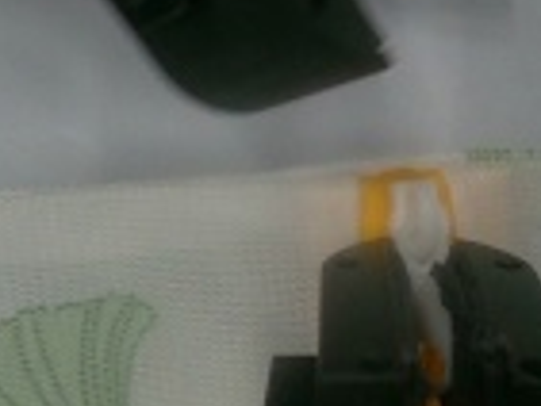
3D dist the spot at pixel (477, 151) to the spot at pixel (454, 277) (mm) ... 38
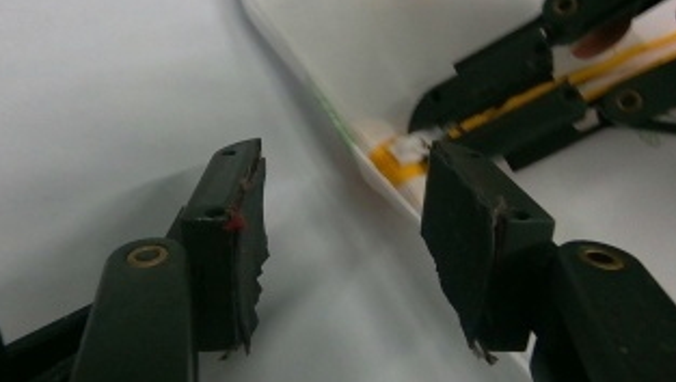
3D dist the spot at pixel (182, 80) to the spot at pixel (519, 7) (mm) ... 162
